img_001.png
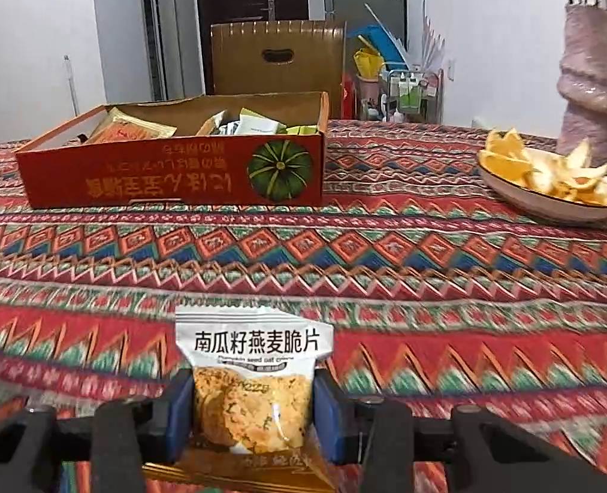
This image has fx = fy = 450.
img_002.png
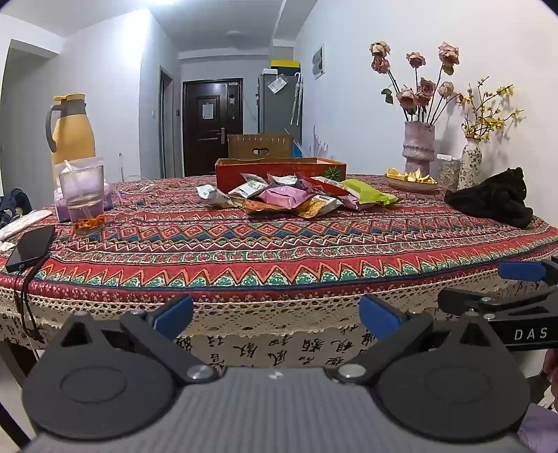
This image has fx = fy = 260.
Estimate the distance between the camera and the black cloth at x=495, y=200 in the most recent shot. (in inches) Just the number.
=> 16.2
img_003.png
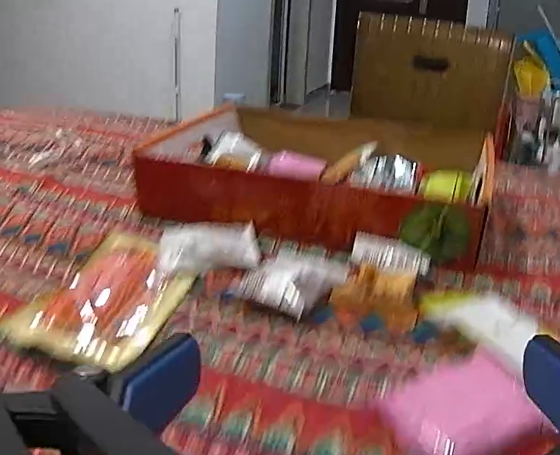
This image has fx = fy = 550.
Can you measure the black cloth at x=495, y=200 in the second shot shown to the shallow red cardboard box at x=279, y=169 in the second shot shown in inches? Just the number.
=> 20.0
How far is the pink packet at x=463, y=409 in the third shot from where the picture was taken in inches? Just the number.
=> 10.2
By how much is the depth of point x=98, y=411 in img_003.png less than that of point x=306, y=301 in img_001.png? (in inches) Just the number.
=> 7.8
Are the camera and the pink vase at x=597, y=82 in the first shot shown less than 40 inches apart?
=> Yes
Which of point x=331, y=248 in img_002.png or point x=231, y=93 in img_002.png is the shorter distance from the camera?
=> point x=331, y=248 in img_002.png
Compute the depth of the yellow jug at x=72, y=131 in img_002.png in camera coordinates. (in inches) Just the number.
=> 18.2
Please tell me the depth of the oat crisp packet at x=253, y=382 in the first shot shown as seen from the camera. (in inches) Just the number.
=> 4.8
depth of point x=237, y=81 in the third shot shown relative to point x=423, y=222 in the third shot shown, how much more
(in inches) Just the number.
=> 109.8
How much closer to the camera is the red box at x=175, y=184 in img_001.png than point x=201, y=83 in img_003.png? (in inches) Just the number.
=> 100.5
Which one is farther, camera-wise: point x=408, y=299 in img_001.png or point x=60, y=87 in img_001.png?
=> point x=60, y=87 in img_001.png
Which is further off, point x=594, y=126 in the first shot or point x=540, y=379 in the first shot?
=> point x=594, y=126 in the first shot
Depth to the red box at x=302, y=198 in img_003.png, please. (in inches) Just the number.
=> 17.5
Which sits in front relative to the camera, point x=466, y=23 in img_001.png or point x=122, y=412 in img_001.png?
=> point x=122, y=412 in img_001.png
